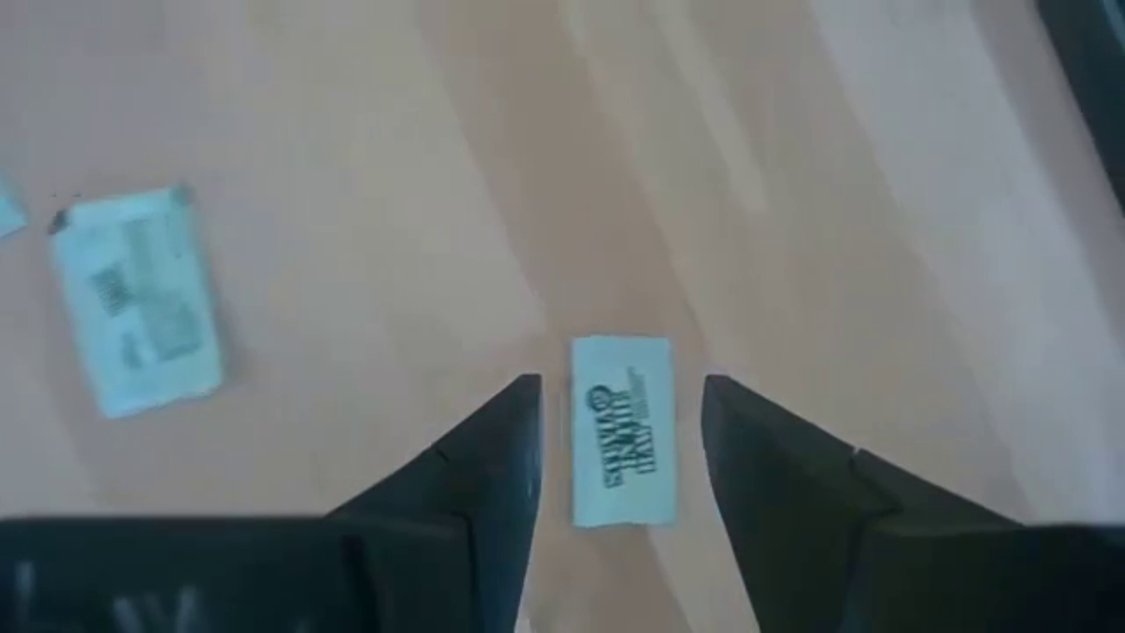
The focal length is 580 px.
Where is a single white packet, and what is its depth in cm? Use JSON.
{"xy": [624, 431], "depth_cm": 19.1}
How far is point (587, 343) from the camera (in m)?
0.191
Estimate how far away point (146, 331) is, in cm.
16.6
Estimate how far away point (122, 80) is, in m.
0.168
